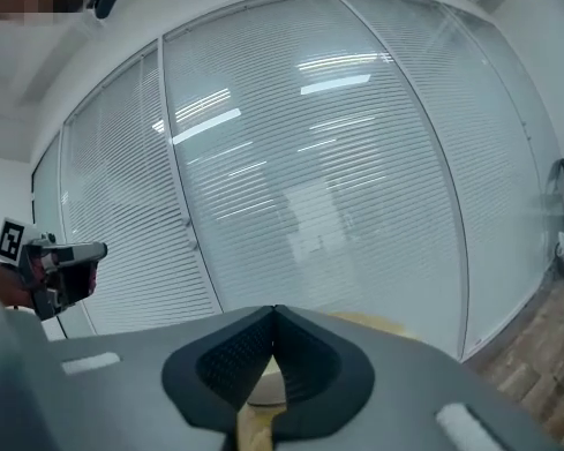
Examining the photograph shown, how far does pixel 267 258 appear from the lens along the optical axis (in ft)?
2.13

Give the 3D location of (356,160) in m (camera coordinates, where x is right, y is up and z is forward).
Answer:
(0.283, 0.242, 0.606)

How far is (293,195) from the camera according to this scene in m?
0.63

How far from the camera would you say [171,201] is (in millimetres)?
665

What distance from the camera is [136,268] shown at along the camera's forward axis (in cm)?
69.4

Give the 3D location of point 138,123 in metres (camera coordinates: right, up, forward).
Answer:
(-0.744, 0.532, 0.665)

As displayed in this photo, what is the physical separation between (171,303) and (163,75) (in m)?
1.18

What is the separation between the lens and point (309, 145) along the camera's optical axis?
0.62m

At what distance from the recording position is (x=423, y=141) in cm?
57.4

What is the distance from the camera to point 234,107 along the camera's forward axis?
2.067ft

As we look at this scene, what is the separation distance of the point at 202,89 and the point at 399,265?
1.15 m

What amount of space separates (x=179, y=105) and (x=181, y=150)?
0.807ft

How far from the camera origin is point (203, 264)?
2.166 ft

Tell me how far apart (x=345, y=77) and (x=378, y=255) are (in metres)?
0.75

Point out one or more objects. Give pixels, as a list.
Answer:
- table (249, 436)
